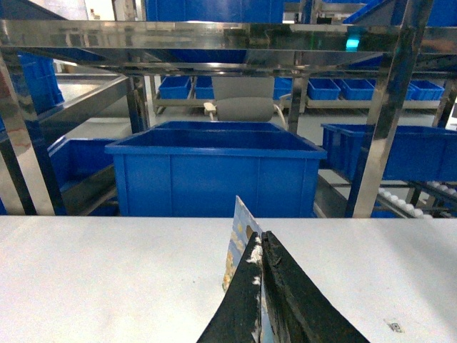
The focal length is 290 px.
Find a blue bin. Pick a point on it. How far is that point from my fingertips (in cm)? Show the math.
Where the fingertips would meet: pixel (260, 242), depth ~ 10.0 cm
Blue bin: pixel (175, 173), depth ~ 61.4 cm
Ahead = object depth - fingertip depth = 61.4 - 10.0 = 51.4 cm
Right of the fingertips ~ -13.7 cm
Down from the fingertips ~ -3.2 cm
Distance = sqrt(ahead**2 + right**2 + down**2) = sqrt(51.4**2 + (-13.7)**2 + (-3.2)**2) = 53.3 cm
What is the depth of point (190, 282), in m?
0.430
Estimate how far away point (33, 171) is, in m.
0.536
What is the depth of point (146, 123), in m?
1.219
